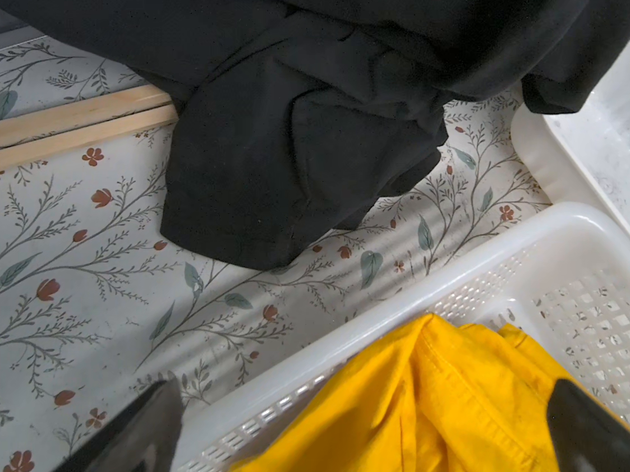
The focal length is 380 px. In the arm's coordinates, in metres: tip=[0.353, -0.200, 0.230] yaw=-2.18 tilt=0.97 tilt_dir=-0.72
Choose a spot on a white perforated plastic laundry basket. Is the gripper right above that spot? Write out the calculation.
White perforated plastic laundry basket: pixel (560, 277)
Going straight down, the gripper lands at: (322, 400)
Error right in the image ≈ 0.181 m
Error up in the image ≈ 0.079 m
Image right, in the arm's axes = (cos(yaw), sin(yaw)) = (cos(-2.18), sin(-2.18)) = (-0.572, -0.820)
Image up, in the arm's axes = (-sin(yaw), cos(yaw)) = (0.820, -0.572)
Move = error right × image right + error up × image up = 0.181 × (-0.572, -0.820) + 0.079 × (0.820, -0.572) = (-0.039, -0.194) m
Target = tip + move = (0.353, -0.200) + (-0.039, -0.194) = (0.314, -0.394) m
Distance to move = √((-0.039)² + (-0.194)²) = 0.198 m
Lined up (within 0.02 m)? 0.198 ≥ 0.02, so no
